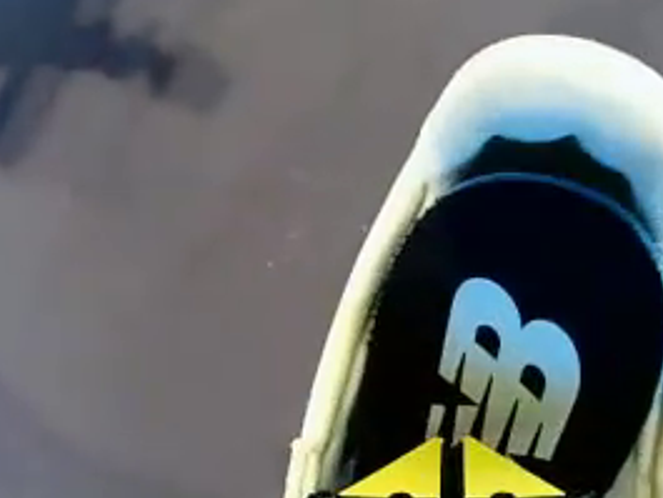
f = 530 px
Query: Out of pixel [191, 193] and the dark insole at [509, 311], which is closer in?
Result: the dark insole at [509, 311]
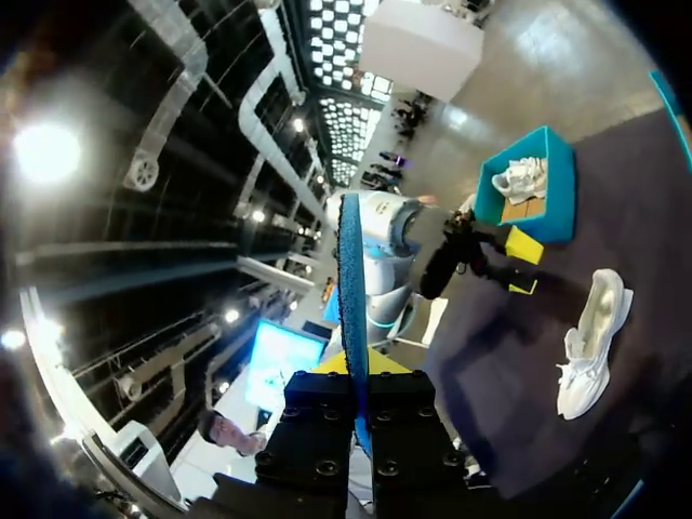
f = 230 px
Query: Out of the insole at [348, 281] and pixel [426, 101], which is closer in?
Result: the insole at [348, 281]
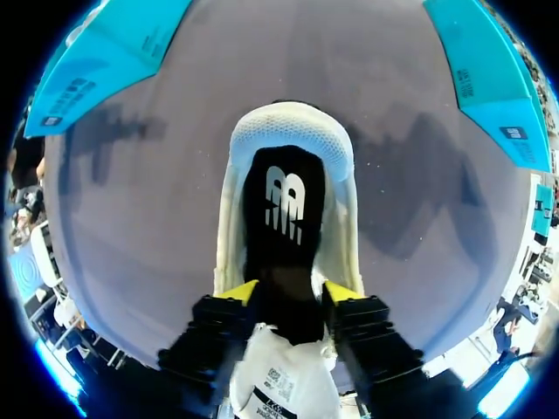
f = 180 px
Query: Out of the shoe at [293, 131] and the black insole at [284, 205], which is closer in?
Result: the shoe
